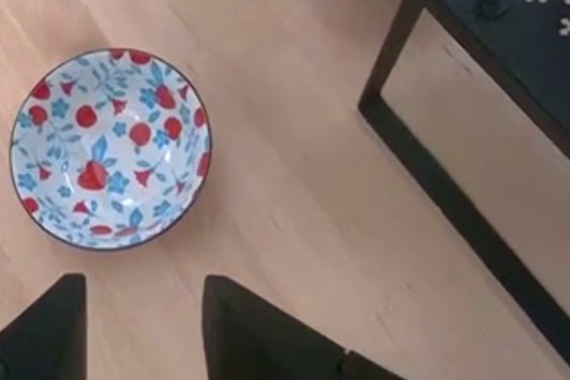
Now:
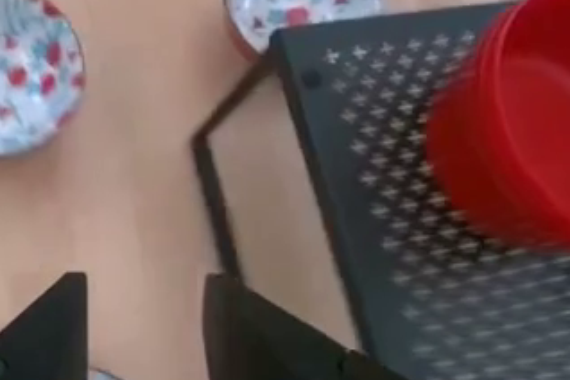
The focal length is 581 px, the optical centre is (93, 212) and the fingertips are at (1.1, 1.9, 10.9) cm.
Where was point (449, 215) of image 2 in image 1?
out of view
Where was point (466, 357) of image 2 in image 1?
out of view
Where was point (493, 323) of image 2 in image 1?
out of view
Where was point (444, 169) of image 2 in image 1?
out of view
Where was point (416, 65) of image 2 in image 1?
out of view
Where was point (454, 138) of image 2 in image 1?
out of view
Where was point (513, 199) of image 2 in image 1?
out of view
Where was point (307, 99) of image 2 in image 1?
[495, 34]
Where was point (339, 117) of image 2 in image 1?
[559, 35]
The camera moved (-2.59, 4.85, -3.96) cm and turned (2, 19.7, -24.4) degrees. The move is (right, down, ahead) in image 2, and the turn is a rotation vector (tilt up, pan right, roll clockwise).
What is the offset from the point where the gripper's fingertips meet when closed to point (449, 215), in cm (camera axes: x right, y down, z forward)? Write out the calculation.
In image 1: out of view, so can't triangulate
Estimated depth ≈ 27.4 cm
Right of the camera ≈ 17.0 cm
Down from the camera ≈ 0.2 cm
From the fingertips = (right, down, depth) - fingertips = (17.0, 0.2, 27.4) - (1.1, 1.9, 10.9) = (15.9, -1.7, 16.5) cm
Between the fingers? no
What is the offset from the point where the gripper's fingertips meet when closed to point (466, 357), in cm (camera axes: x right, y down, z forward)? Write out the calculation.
In image 1: out of view, so can't triangulate
Estimated depth ≈ 25.8 cm
Right of the camera ≈ 16.8 cm
Down from the camera ≈ 6.5 cm
From the fingertips = (right, down, depth) - fingertips = (16.8, 6.5, 25.8) - (1.1, 1.9, 10.9) = (15.7, 4.6, 14.9) cm
Between the fingers? no
